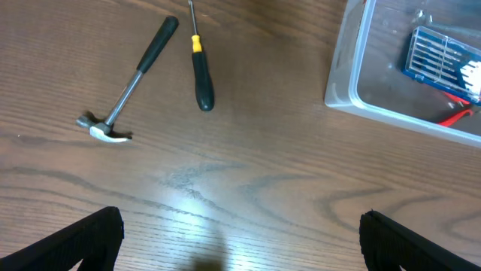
From which side should air be blown at the shiny metal shaft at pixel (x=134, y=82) to move it away from the photo's middle, left or right?
[a] left
[b] right
=> b
Which is safer from a crop that removes the bottom part of the photo, the shiny metal shaft or the black handle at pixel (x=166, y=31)?
[a] the shiny metal shaft
[b] the black handle
=> b
